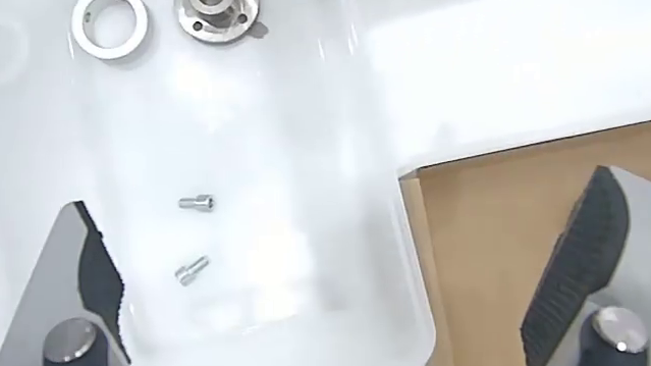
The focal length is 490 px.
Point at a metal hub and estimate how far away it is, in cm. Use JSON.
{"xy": [217, 4], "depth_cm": 32.6}
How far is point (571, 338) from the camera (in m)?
0.079
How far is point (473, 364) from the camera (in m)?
0.331
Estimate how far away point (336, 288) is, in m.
0.336
